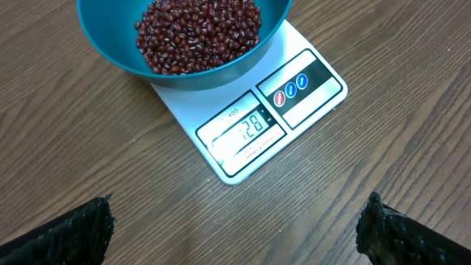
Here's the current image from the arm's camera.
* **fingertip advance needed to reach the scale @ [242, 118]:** 153 millimeters
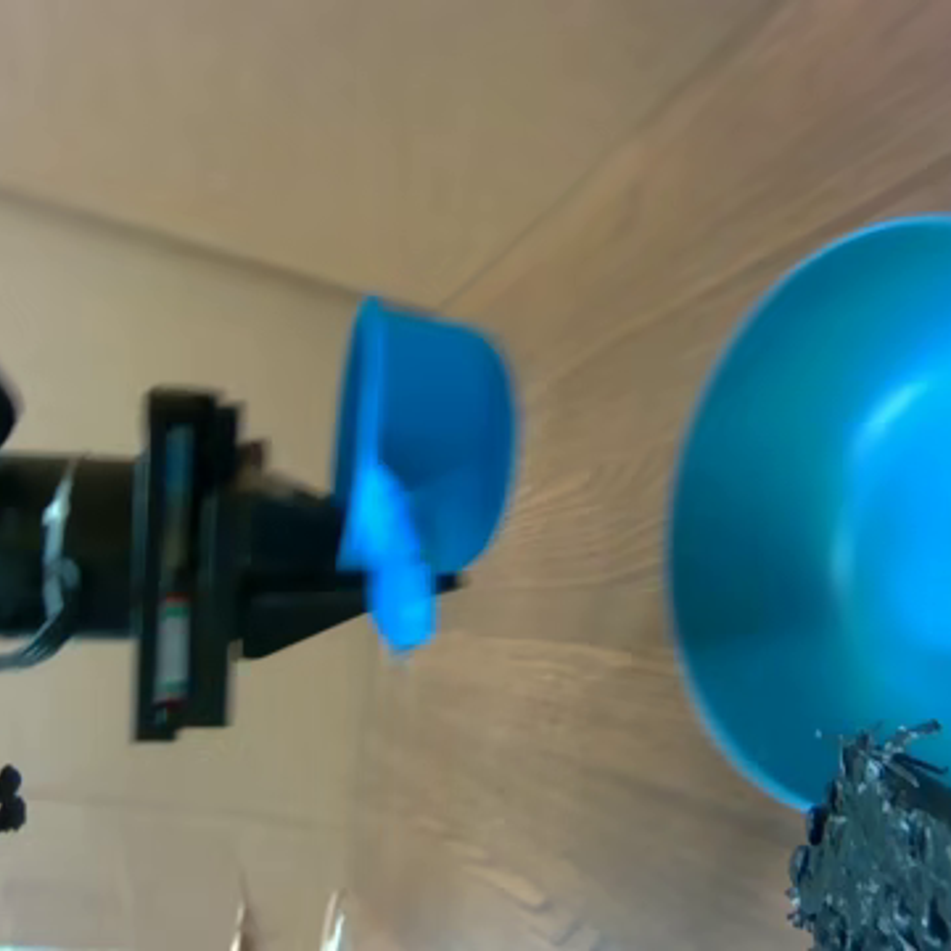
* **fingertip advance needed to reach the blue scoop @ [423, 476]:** 141 millimeters
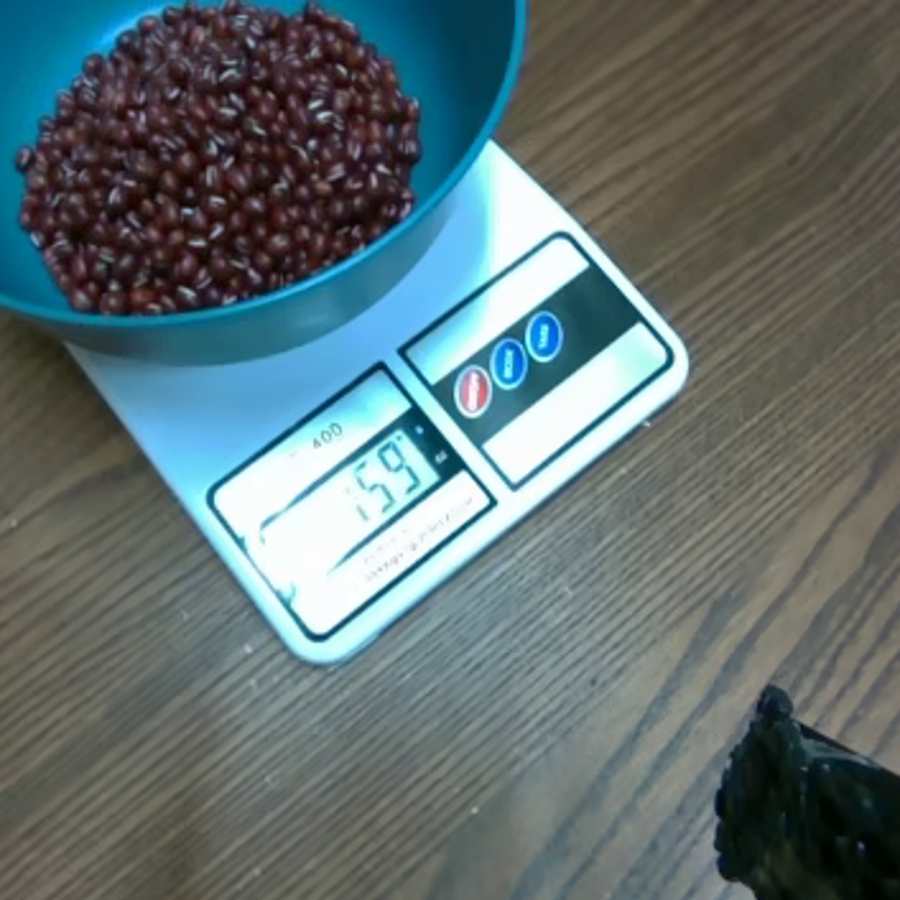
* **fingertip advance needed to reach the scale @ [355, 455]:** 152 millimeters
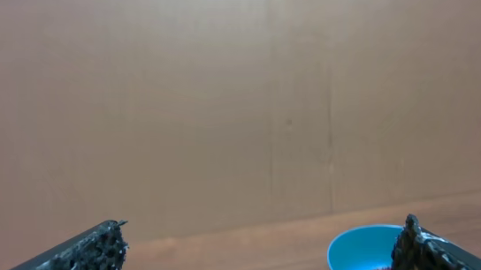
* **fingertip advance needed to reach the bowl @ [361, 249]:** 225 millimeters
